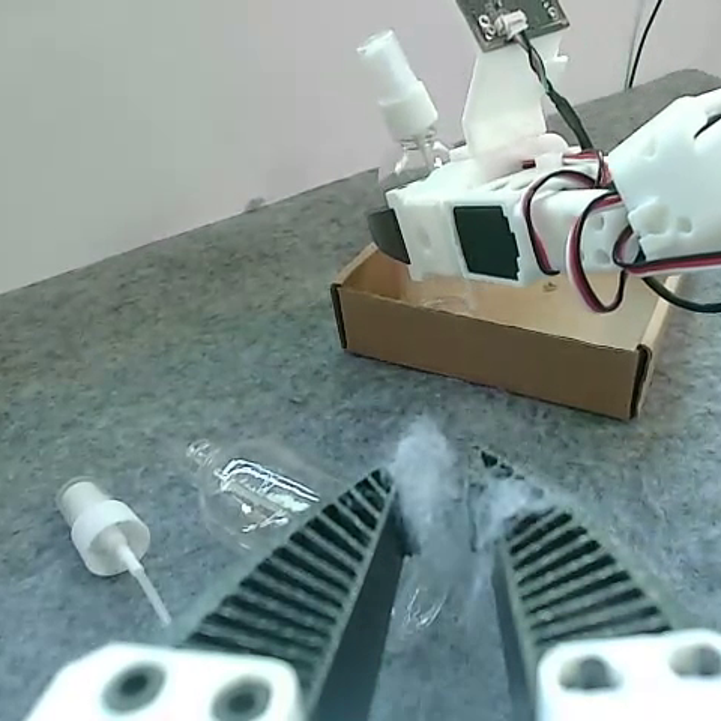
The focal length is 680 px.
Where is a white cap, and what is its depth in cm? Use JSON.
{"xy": [404, 101], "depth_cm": 29.3}
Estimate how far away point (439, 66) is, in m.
0.530
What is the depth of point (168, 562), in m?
0.252
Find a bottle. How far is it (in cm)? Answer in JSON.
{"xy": [254, 487], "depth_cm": 27.9}
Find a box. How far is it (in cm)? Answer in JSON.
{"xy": [532, 341], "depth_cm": 29.4}
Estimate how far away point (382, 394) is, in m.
0.322
